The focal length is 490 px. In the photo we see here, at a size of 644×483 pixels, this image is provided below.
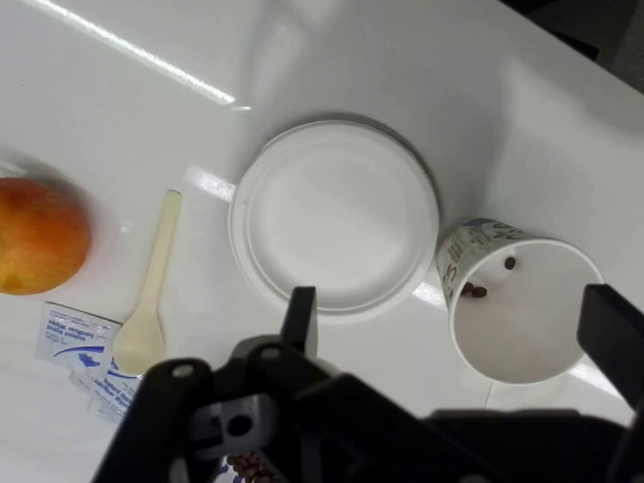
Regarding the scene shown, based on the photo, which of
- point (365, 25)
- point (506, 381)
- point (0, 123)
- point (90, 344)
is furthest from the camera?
point (90, 344)

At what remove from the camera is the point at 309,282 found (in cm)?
37.4

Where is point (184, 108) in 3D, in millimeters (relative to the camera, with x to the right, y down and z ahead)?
(-93, -91, 344)

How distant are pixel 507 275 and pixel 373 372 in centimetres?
13.2

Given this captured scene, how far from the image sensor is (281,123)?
0.34 metres

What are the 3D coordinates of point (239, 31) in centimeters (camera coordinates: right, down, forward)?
(-5.4, -13.9, 33.0)

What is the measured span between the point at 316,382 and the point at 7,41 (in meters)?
0.35

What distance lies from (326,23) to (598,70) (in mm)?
190

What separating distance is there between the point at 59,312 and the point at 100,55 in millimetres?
190

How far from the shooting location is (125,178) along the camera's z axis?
0.36 meters

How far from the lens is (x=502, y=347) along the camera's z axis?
0.31 m

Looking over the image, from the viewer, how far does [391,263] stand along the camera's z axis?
368 millimetres

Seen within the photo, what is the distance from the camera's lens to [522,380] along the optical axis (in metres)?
0.28

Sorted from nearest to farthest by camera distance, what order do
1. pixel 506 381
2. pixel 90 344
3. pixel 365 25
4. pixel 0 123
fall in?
pixel 506 381 < pixel 365 25 < pixel 0 123 < pixel 90 344

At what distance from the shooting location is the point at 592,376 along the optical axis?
0.40 meters

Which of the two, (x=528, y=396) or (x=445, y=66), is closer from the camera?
(x=445, y=66)

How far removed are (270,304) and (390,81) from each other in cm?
18.6

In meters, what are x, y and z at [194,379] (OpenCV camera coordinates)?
(-0.027, 0.029, 0.106)

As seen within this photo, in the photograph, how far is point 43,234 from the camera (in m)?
0.32

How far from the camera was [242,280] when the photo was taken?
377mm

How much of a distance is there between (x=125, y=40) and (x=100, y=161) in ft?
0.27

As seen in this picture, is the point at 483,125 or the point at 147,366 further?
the point at 147,366

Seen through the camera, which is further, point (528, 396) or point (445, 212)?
point (528, 396)
